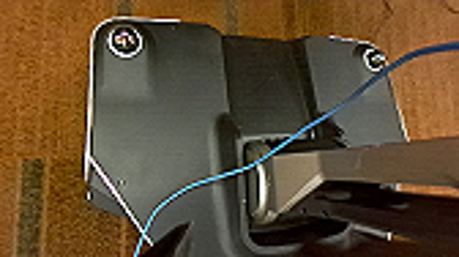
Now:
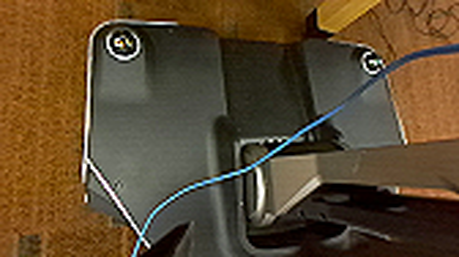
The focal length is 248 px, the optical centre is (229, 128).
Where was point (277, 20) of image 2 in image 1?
out of view
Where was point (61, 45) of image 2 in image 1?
out of view
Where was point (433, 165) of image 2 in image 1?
on the gripper
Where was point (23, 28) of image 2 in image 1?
out of view
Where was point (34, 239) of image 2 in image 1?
[37, 163]
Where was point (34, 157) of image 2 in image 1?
[36, 86]
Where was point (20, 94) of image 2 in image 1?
[23, 26]
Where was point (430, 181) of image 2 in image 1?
on the gripper
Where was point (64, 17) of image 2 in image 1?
out of view
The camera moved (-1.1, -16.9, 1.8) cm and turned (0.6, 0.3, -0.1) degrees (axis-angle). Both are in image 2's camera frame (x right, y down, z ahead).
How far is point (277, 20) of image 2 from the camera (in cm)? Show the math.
Same point in image 1: out of view, so can't triangulate
Estimated depth ≈ 87.2 cm
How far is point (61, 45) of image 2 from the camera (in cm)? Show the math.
Same point in image 1: out of view, so can't triangulate
Estimated depth ≈ 64.9 cm
